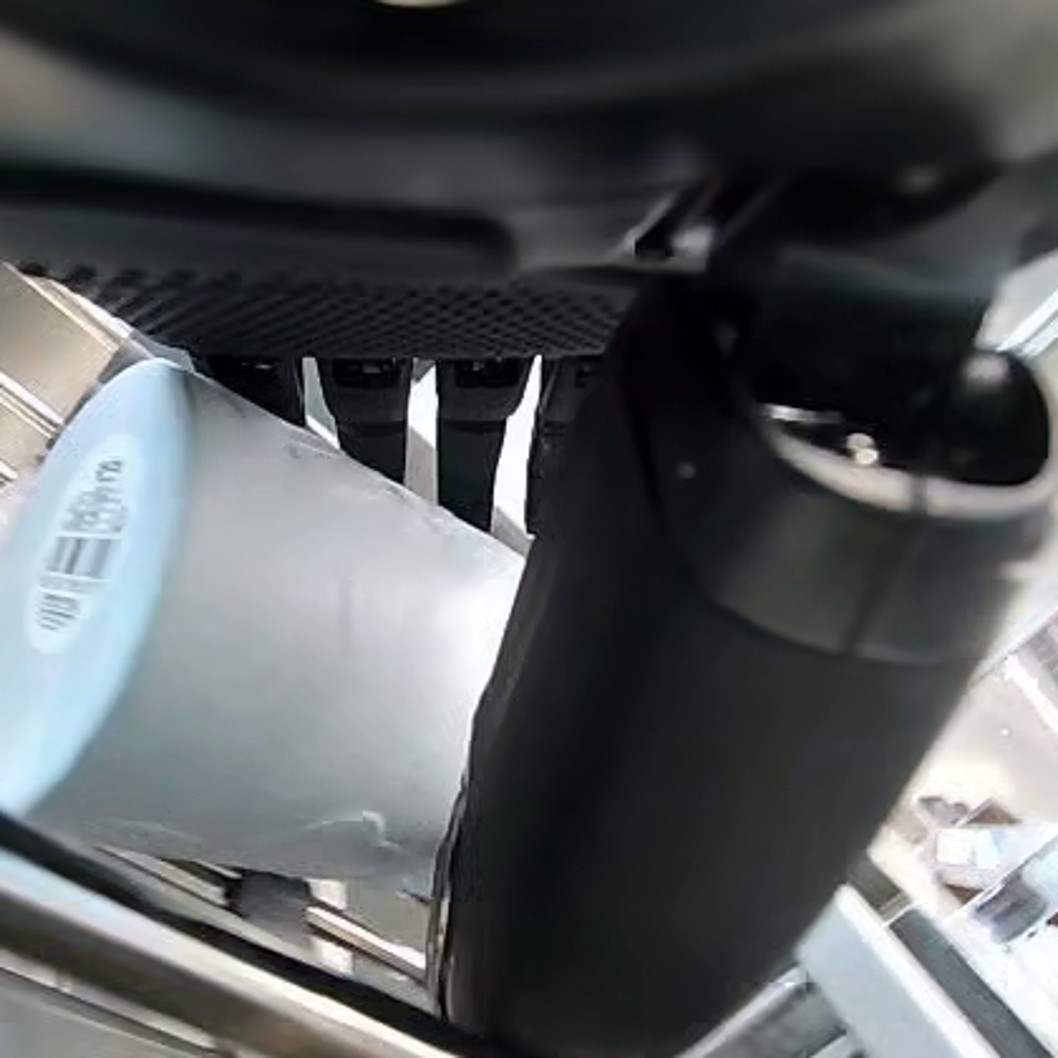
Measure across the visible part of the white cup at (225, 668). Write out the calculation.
Actual span ≈ 5.3 cm
Opposite edges: (159, 852), (310, 436)
Span in pixels = √((310 - 159)² + (852 - 436)²) = 443 px
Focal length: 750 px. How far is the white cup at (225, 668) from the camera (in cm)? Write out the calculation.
Depth = focal length × actual span / span in pixels = 750 × 5.3 / 443 = 9.0 cm
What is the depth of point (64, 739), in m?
0.079
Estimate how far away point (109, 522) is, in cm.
8.9
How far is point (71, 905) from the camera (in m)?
0.080
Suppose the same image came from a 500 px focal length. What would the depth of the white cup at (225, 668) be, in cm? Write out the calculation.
Depth = focal length × actual span / span in pixels = 500 × 5.3 / 443 = 6.0 cm
